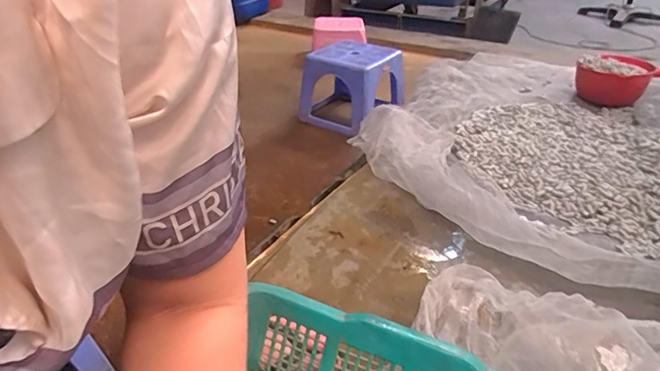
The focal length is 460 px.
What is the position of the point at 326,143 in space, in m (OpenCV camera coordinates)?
(-0.010, -0.120, 1.313)

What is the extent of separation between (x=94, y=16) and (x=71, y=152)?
62 mm

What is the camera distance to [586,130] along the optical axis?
1020 millimetres

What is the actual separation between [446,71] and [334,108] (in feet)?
1.24

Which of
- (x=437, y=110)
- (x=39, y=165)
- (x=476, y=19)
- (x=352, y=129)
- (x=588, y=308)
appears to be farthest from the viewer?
(x=476, y=19)

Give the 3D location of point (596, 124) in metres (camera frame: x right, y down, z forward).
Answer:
(0.610, -0.140, 1.049)

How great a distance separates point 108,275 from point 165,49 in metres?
0.11

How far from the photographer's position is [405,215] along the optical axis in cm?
84.1

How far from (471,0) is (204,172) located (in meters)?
2.22

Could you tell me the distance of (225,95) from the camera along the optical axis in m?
0.25

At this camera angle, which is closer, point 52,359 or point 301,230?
point 52,359

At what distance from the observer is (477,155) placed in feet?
3.10

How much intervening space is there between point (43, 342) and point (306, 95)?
122.0 centimetres

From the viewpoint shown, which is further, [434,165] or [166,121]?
[434,165]

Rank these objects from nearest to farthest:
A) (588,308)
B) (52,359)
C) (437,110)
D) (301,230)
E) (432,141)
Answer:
(52,359) → (588,308) → (301,230) → (432,141) → (437,110)

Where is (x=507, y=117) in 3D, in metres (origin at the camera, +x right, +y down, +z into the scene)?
(0.431, -0.165, 1.110)

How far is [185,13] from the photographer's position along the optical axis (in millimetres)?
202

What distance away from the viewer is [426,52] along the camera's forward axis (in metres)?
2.08

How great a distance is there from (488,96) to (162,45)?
1.15 m

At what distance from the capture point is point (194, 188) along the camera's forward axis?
0.25 meters

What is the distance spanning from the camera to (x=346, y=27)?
188.1 cm

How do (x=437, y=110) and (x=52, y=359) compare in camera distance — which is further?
(x=437, y=110)

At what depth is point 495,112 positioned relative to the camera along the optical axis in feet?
3.73
